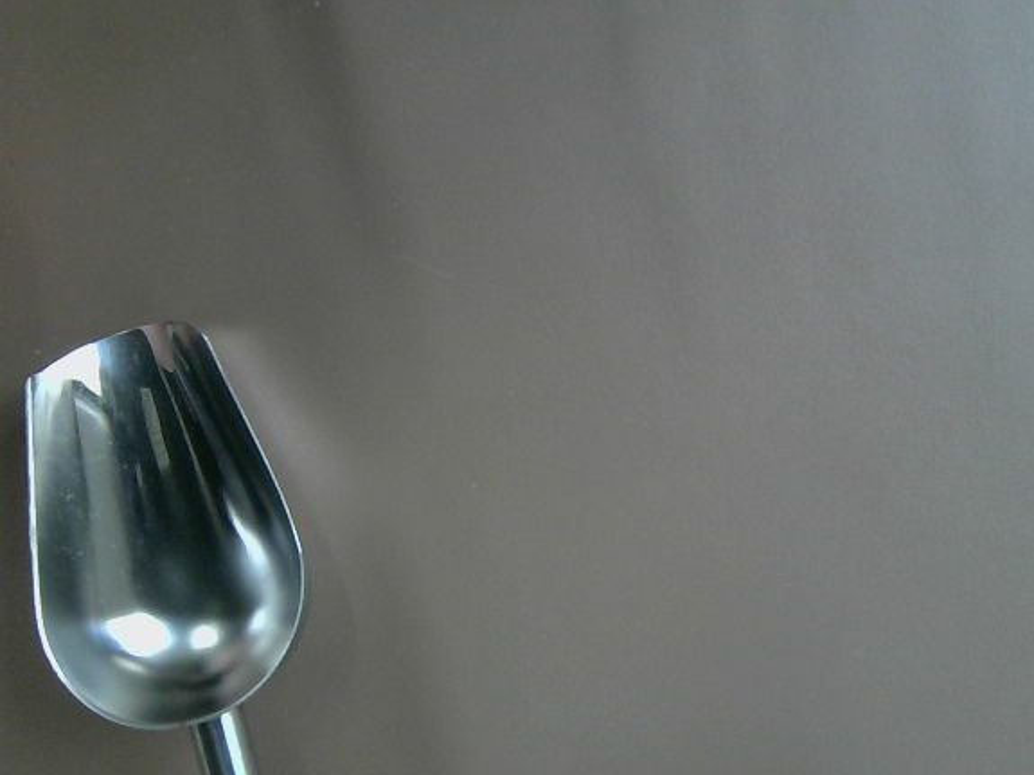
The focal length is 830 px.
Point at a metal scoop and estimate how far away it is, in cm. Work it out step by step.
Location: (166, 545)
Edge pixels: (34, 598), (302, 589)
Size in the image = √((302 - 34)² + (598 - 589)²) = 268 px
Physical size ≈ 9.6 cm
Distance from the camera = focal length · physical size / size in the image = 830 · 9.6 / 268 = 29.7 cm
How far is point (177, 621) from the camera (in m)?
0.309
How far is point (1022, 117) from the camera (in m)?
0.330
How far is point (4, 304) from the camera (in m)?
0.322
